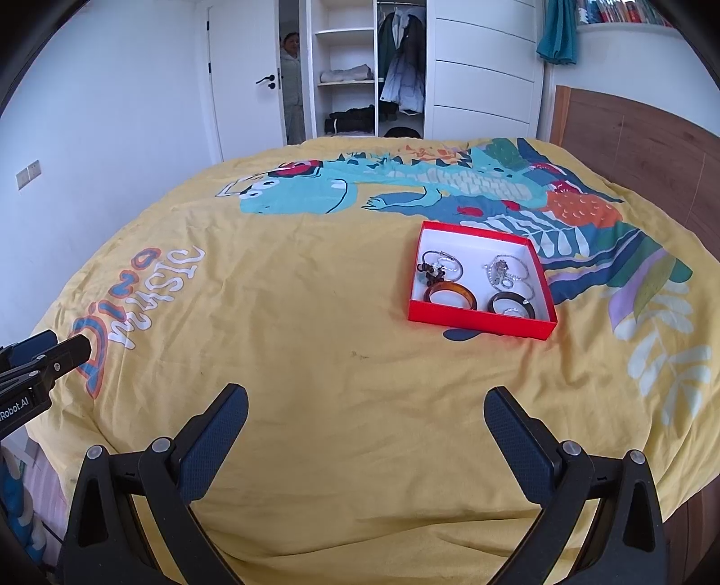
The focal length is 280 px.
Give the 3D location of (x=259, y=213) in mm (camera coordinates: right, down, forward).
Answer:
(-255, -223, 601)

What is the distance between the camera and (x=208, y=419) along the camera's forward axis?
7.5 cm

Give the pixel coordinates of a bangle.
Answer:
(448, 295)

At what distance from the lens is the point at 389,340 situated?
1.089 ft

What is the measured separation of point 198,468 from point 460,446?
236 mm

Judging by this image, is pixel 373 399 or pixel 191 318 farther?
pixel 191 318

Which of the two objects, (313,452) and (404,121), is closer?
(313,452)

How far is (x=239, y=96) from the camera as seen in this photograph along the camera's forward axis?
159.0cm

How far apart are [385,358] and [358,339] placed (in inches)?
1.71

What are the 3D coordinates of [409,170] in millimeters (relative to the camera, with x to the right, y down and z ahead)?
(136, -430, 792)

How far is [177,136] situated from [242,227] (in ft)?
6.409

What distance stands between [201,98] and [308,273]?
2.514m

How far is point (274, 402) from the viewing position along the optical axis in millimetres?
272

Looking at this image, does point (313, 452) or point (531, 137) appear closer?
point (313, 452)

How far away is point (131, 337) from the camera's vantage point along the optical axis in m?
0.312

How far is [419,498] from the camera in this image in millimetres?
199

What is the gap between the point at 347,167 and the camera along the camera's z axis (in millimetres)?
812

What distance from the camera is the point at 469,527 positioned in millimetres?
168

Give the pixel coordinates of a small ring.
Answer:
[510,311]
